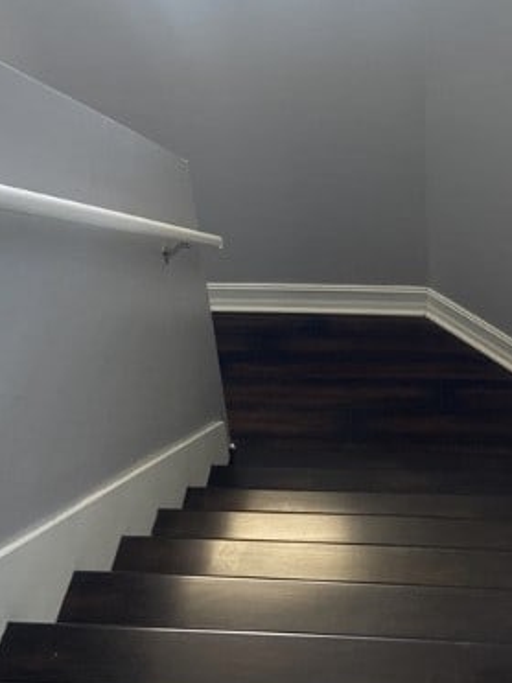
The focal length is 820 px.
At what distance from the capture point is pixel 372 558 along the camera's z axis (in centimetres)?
206

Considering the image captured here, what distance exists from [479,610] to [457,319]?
2.91 m

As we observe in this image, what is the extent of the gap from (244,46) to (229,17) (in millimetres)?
172

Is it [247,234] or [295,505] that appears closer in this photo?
[295,505]

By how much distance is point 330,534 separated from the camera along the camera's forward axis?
2.34 metres

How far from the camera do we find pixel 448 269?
14.3 ft

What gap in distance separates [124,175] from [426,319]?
291cm

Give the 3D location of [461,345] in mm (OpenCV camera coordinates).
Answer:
(1104, 11, 4419)

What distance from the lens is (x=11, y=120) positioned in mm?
1538

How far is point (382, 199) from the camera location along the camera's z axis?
4375mm

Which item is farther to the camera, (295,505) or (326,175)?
(326,175)

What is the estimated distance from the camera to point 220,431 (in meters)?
3.30

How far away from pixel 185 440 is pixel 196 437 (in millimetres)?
138

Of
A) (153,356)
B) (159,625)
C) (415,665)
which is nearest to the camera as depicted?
(415,665)

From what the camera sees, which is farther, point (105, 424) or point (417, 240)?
point (417, 240)

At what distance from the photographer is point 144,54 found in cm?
392

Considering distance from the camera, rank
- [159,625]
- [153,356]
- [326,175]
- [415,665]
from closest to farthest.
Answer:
1. [415,665]
2. [159,625]
3. [153,356]
4. [326,175]

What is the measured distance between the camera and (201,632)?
63.0 inches

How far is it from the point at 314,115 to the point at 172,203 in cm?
171

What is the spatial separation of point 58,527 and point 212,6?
270 cm

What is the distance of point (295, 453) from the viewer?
3.79m

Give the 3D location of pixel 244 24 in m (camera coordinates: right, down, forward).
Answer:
(-0.06, -1.50, 3.72)

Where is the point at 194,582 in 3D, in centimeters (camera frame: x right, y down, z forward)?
(-13, 50, 186)
